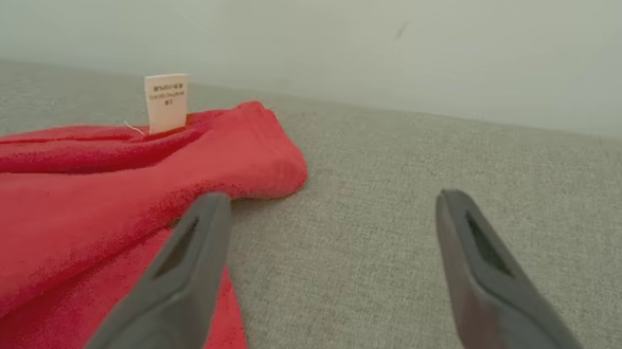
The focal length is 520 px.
What is the direct line distance between point (443, 63) and point (181, 294), in cm? Write numbers in words.
=> forty-two centimetres
Quick check: how far is point (83, 180) from point (158, 198), in cm? Write numbers in words.
=> three centimetres
What is the distance between the camera and point (443, 63), in cm? Write numbers in words.
=> forty-six centimetres
Point (560, 280) to point (298, 50), how far, in cm? Write numbers in words.
=> thirty-five centimetres
